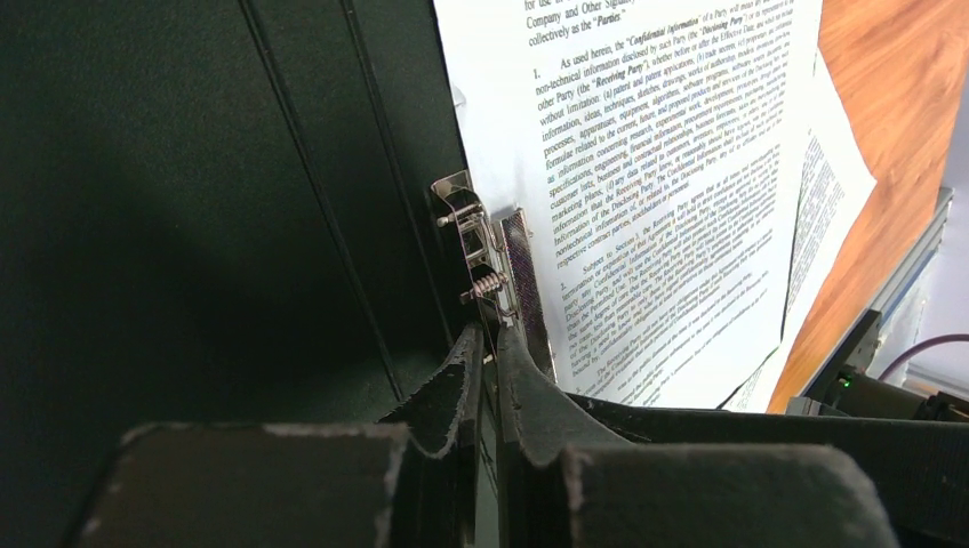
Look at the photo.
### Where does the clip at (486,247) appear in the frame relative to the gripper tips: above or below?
above

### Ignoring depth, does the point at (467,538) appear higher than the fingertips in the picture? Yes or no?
no

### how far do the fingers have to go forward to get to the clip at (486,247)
0.017 metres

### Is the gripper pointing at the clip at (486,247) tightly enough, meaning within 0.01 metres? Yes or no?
no

